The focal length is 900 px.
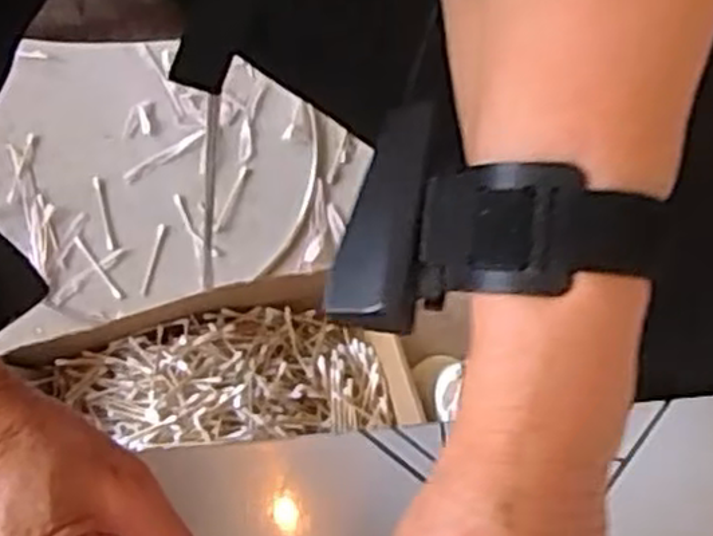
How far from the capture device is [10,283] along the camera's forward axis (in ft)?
1.055

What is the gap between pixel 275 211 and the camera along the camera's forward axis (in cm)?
84.9

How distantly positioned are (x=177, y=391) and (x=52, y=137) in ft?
0.887

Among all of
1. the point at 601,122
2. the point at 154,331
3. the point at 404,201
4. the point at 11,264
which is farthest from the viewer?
the point at 154,331

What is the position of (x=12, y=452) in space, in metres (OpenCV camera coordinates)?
(-0.106, 0.056, 0.262)

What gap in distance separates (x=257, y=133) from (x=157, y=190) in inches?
4.29

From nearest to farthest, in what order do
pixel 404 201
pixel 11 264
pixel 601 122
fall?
pixel 601 122, pixel 404 201, pixel 11 264

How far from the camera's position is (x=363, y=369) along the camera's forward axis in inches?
31.19

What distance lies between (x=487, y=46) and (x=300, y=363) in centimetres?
53.8

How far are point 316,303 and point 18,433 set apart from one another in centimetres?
55.7

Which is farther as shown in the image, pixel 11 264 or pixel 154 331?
pixel 154 331

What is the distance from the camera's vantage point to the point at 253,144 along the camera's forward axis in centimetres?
86.3

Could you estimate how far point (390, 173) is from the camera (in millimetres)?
296

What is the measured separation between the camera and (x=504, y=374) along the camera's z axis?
10.10 inches

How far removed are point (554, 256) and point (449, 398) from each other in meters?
0.496

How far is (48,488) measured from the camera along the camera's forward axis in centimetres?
25.4

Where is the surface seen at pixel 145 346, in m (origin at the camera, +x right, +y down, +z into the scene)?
(-0.178, 0.065, 0.743)

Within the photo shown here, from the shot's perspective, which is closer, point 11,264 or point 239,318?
point 11,264

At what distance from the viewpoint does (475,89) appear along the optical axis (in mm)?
280

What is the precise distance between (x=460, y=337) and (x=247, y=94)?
0.990ft

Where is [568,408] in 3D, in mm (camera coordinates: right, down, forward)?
(57, 39, 254)

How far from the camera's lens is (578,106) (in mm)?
251
